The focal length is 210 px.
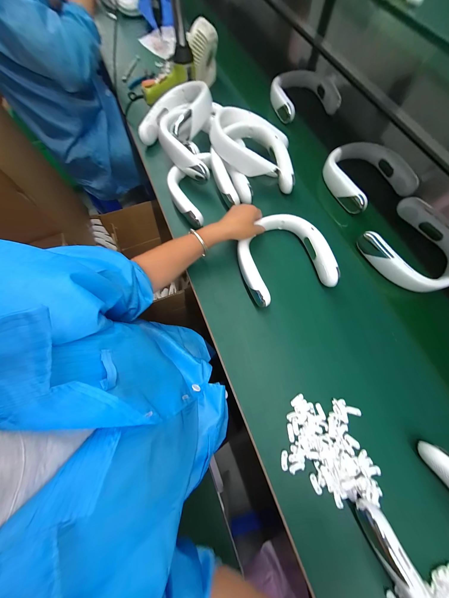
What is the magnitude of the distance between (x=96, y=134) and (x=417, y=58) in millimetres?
1833

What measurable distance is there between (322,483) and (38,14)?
1.252m

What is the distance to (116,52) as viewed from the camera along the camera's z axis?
2.548 feet

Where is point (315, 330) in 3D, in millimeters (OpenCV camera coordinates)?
(215, 74, 491)

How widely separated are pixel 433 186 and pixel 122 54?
6.520 feet

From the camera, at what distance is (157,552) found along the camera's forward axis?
203 millimetres

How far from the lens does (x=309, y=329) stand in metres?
0.497

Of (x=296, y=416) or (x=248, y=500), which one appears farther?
(x=248, y=500)

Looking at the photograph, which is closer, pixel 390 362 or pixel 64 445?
pixel 64 445

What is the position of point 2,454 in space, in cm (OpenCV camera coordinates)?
(-14.9, 10.4, 13.9)

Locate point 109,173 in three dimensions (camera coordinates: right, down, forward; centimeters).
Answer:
(-53.3, -58.1, 96.0)

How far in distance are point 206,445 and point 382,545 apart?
295mm

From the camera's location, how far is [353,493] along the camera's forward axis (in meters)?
0.347

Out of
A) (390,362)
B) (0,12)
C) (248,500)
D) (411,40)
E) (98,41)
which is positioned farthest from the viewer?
(411,40)

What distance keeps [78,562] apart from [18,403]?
5.13 inches

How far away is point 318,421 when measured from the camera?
1.256 ft

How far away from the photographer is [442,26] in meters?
0.978

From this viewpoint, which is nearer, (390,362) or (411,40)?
(390,362)

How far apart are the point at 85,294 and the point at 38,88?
967 mm

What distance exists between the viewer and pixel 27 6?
0.514m

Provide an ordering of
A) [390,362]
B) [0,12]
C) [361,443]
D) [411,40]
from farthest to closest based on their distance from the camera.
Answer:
[411,40]
[0,12]
[390,362]
[361,443]

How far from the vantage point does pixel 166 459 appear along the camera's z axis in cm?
26.1

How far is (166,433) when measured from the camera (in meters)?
0.278
